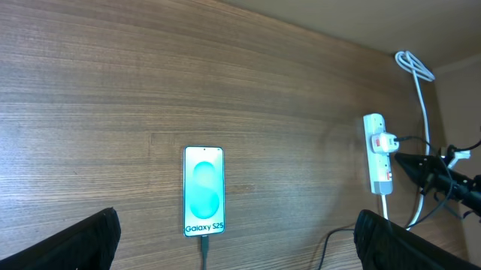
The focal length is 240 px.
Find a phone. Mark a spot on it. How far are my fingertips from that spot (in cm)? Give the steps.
Where the fingertips would meet: pixel (238, 221), depth ≈ 9.5 cm
Phone: pixel (204, 187), depth ≈ 40.9 cm
Forward = object depth − fingertip depth = 40.9 − 9.5 = 31.4 cm
Right of the fingertips ≈ -6.0 cm
Down from the fingertips ≈ 5.3 cm
Distance = √(forward² + right² + down²) = √(31.4² + (-6.0)² + 5.3²) = 32.4 cm
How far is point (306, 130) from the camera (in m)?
0.54
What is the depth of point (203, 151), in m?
0.42
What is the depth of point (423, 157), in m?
0.58
